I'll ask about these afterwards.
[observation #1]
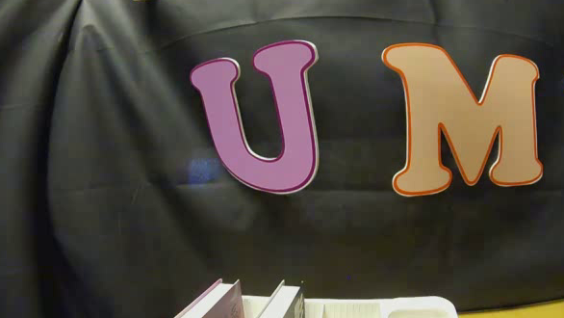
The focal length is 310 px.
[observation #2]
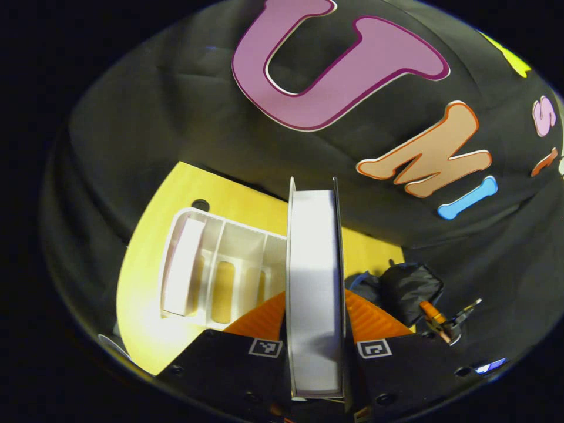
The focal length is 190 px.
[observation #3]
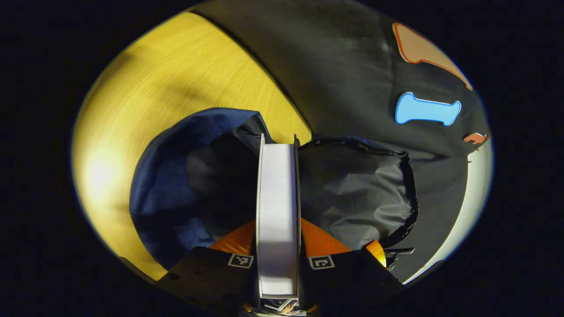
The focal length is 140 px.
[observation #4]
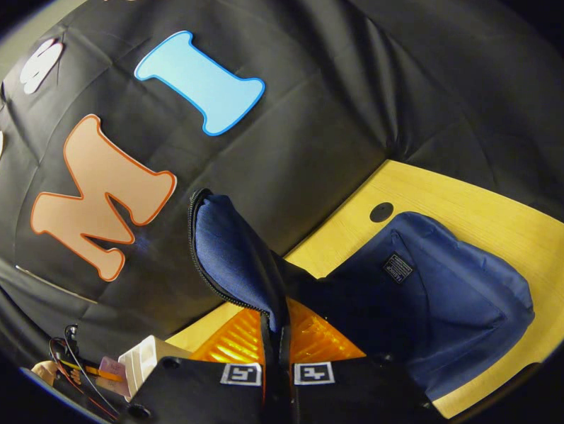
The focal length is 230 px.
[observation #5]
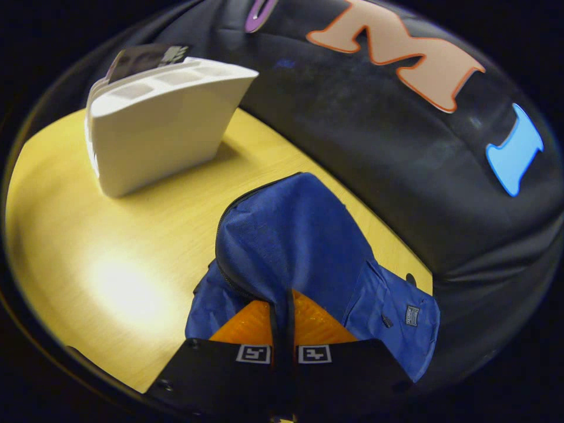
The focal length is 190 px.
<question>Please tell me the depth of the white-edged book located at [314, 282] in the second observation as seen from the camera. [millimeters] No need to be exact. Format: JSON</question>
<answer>{"answer_mm": 108}</answer>
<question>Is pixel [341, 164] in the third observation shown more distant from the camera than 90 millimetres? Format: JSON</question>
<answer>{"answer": true}</answer>
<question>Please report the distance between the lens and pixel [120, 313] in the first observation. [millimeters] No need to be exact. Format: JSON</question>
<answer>{"answer_mm": 573}</answer>
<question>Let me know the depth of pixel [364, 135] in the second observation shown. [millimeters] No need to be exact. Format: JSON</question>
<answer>{"answer_mm": 321}</answer>
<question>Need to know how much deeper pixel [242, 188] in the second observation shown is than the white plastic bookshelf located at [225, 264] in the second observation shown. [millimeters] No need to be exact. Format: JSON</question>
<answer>{"answer_mm": 180}</answer>
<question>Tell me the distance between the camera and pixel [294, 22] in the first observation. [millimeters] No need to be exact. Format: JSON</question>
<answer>{"answer_mm": 568}</answer>
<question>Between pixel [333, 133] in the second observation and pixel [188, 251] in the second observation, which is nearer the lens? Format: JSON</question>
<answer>{"answer": "pixel [188, 251] in the second observation"}</answer>
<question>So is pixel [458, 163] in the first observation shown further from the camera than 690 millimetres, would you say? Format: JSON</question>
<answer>{"answer": false}</answer>
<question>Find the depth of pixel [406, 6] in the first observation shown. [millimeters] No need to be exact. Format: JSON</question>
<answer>{"answer_mm": 528}</answer>
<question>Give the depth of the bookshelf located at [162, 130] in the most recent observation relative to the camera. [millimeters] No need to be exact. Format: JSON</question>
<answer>{"answer_mm": 182}</answer>
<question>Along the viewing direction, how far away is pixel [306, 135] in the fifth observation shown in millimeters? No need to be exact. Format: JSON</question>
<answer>{"answer_mm": 498}</answer>
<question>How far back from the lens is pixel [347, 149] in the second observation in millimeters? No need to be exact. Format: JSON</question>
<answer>{"answer_mm": 368}</answer>
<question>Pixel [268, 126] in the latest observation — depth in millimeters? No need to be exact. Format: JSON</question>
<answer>{"answer_mm": 543}</answer>
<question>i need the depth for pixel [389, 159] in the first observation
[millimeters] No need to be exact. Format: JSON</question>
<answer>{"answer_mm": 556}</answer>
